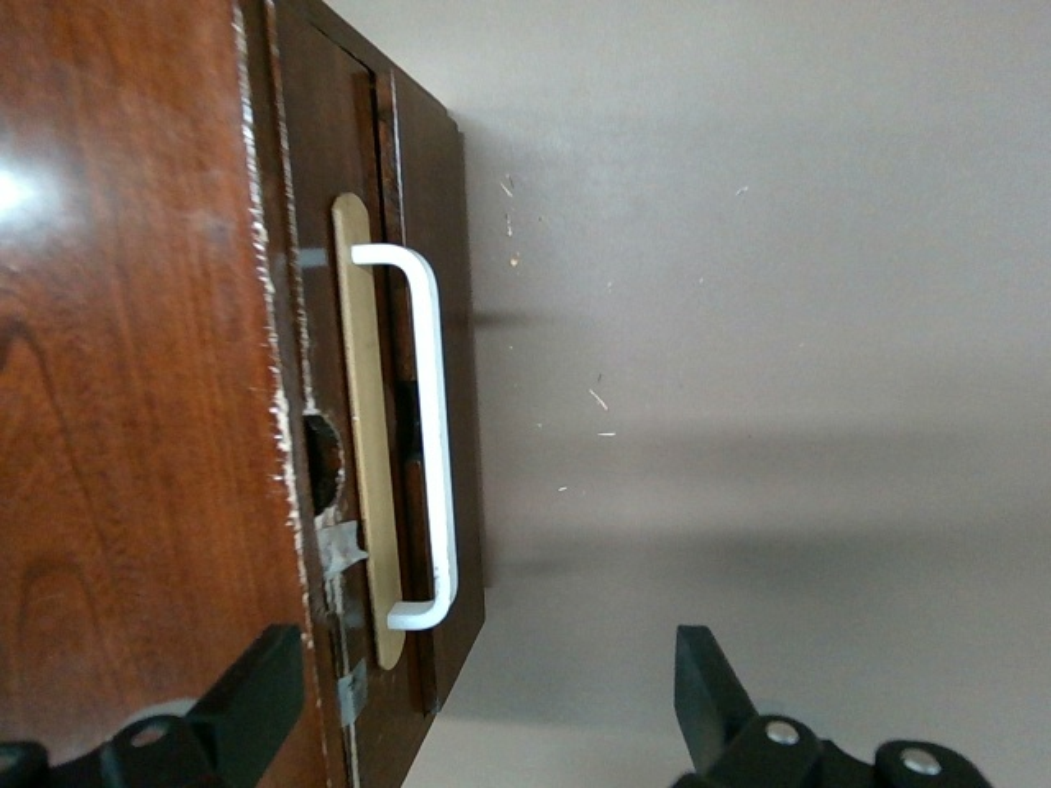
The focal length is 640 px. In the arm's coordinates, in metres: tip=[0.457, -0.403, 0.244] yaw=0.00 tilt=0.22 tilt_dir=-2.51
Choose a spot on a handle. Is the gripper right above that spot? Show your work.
Handle: at (432, 442)
Spot straight below the gripper: (585, 412)
Offset right in the picture ≈ -0.047 m
Offset up in the picture ≈ 0.024 m, ignoring height (the point only appears below the landing spot because of the viewpoint)
Picture right, in the arm's axes = (cos(yaw), sin(yaw)) = (cos(0.00), sin(0.00)) = (1.000, 0.000)
Picture up, in the arm's axes = (-sin(yaw), cos(yaw)) = (0.000, 1.000)
Move = offset right × picture right + offset up × picture up = -0.047 × (1.000, 0.000) + 0.024 × (0.000, 1.000) = (-0.047, 0.024) m
Goal = tip + move = (0.457, -0.403) + (-0.047, 0.024) = (0.410, -0.379) m
Length of the move = √((-0.047)² + 0.024²) = 0.053 m
Lined up (within 0.02 m)? 0.053 ≥ 0.02, so no
